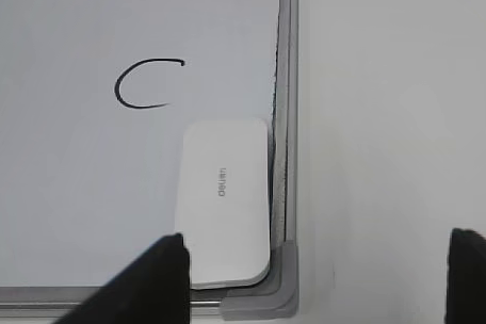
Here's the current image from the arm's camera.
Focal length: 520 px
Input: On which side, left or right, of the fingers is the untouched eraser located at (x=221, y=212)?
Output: left
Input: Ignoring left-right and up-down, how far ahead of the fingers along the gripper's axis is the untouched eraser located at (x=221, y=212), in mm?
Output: 204 millimeters
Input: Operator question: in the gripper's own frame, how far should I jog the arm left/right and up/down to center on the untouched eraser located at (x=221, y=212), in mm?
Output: left 60 millimeters, down 104 millimeters
